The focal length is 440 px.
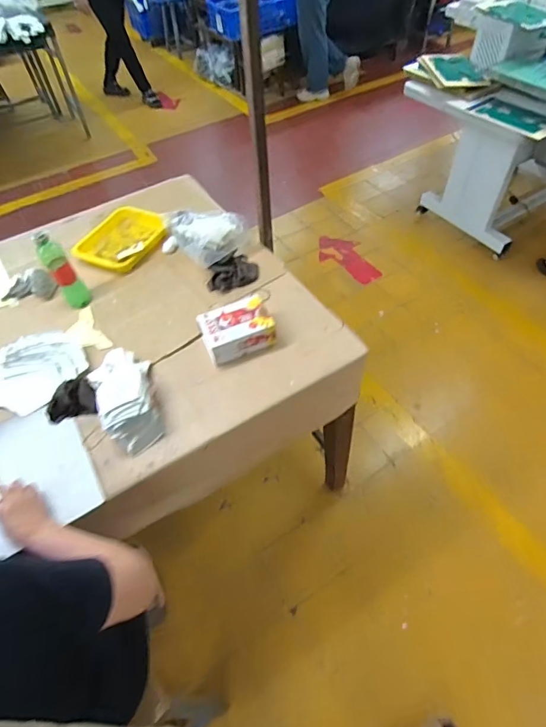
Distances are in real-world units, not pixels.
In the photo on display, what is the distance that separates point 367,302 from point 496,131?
809 millimetres

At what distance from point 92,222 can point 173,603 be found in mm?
1132

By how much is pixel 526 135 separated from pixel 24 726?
6.478 ft

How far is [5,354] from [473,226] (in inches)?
78.10

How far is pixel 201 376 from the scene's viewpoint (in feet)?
3.129

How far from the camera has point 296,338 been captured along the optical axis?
1.007 m

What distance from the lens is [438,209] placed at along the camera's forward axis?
2166mm

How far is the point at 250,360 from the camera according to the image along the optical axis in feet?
3.225

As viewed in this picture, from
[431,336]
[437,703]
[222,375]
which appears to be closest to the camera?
[222,375]

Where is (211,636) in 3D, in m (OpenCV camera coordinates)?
(-0.176, 0.785, 1.263)

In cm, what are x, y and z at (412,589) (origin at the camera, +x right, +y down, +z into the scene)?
(41.9, 67.9, 132.3)

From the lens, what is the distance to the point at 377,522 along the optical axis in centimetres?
145.1

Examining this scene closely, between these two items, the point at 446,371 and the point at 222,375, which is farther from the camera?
the point at 446,371

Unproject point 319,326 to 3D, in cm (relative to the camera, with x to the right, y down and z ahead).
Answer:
(10.8, -8.6, 101.6)

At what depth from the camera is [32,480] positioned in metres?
0.799

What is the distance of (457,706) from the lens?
114.3 centimetres

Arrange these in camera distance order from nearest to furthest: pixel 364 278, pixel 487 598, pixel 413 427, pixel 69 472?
pixel 69 472 < pixel 487 598 < pixel 413 427 < pixel 364 278

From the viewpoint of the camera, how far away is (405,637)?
1.242 metres

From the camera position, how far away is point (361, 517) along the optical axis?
1457 mm

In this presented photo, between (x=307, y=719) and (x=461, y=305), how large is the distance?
172.6 centimetres

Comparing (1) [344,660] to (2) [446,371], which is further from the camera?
(2) [446,371]

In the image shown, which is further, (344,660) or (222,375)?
(344,660)

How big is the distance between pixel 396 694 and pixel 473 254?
179.9 centimetres
